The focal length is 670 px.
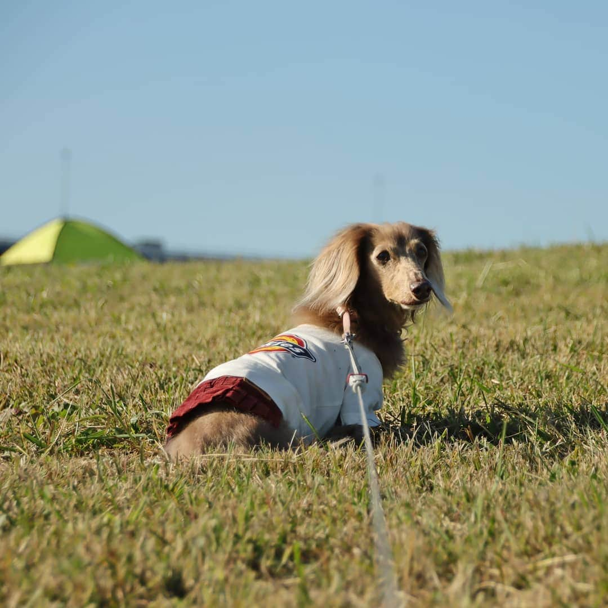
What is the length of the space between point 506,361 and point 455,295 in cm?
277

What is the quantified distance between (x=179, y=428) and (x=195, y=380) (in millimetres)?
1075

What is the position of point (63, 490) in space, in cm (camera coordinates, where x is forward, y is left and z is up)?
(233, 84, -65)

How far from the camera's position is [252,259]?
12.9m

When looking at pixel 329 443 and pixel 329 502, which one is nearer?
pixel 329 502

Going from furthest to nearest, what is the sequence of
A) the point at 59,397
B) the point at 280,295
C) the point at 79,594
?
1. the point at 280,295
2. the point at 59,397
3. the point at 79,594

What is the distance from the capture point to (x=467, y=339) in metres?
5.00

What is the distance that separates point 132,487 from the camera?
2406 mm

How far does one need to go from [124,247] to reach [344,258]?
14106mm

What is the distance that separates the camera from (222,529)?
6.49 feet

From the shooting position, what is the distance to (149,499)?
2.27 metres

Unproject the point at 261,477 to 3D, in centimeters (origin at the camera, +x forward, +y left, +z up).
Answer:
(254, 16, -66)

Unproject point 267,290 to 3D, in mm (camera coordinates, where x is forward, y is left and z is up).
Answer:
(7859, 429, 156)

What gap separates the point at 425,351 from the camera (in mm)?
4723

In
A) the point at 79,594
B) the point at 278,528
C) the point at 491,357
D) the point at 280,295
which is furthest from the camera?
the point at 280,295

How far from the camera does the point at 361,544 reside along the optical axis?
192cm

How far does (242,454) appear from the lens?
2693 millimetres

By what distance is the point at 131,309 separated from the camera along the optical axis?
6.87 meters

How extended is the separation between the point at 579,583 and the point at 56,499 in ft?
5.44

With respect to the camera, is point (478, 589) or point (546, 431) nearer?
point (478, 589)

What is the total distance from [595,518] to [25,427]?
8.72ft

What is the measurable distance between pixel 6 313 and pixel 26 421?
3.41 metres

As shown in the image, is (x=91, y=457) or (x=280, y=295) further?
(x=280, y=295)
